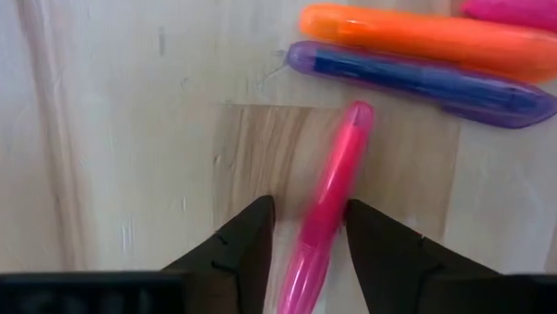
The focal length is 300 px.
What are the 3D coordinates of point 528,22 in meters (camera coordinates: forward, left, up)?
(0.079, -0.068, 0.036)

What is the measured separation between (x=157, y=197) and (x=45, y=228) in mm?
36

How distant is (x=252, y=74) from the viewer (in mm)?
81

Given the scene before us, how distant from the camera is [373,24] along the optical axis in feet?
0.249

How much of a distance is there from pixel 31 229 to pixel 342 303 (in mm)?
102

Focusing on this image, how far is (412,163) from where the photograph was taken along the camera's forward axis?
0.089 meters

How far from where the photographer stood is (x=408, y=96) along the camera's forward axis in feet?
0.274

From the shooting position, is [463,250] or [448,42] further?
[463,250]

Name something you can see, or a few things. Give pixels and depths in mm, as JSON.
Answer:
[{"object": "purple marker", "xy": [427, 78], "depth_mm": 78}, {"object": "pink marker", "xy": [333, 189], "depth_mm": 87}, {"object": "orange marker", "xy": [427, 36], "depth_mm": 77}]

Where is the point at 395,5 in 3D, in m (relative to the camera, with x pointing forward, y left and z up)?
(0.080, -0.032, 0.041)

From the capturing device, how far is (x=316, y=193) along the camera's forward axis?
9.0 cm

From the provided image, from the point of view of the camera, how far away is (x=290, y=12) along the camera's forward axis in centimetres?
7.9

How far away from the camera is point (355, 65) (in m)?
0.077

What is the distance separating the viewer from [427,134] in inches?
3.47

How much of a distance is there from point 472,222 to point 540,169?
1.04 inches
